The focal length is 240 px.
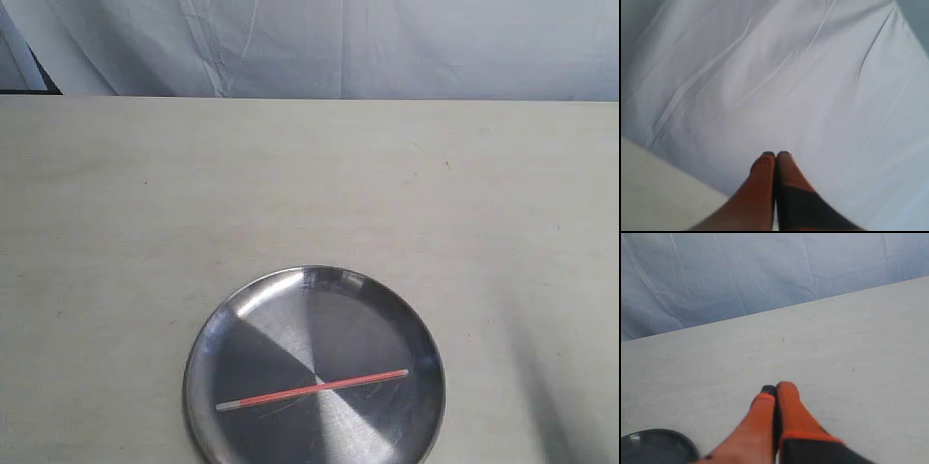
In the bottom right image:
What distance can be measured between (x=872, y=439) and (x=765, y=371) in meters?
0.223

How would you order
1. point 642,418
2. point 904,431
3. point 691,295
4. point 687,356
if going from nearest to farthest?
1. point 904,431
2. point 642,418
3. point 687,356
4. point 691,295

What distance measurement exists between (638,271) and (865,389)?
2.477 ft

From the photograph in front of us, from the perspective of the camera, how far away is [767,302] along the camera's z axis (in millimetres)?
820

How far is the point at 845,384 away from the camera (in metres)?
0.382

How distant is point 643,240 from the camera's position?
711 millimetres

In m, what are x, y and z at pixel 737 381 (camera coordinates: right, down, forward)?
(-0.070, 0.062, 0.462)

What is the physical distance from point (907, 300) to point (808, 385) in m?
0.318

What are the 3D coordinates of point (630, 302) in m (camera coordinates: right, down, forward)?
(-0.491, -0.157, 0.828)

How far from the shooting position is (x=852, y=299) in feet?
2.006

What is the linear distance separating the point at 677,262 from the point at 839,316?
1.725 ft

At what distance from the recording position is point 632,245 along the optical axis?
0.721 meters

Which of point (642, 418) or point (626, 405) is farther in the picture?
point (626, 405)

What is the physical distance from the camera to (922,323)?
1.502 ft

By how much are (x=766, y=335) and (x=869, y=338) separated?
0.229m

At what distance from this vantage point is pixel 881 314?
0.521m

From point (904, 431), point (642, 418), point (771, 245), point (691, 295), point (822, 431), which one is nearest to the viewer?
point (822, 431)

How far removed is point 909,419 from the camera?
309 mm

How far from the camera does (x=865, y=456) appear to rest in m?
0.285

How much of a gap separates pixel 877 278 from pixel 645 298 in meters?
0.757

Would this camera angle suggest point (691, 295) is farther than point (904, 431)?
Yes

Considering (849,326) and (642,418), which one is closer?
(642,418)

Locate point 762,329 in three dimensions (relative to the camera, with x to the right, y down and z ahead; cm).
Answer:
(-3.0, -4.8, 60.8)
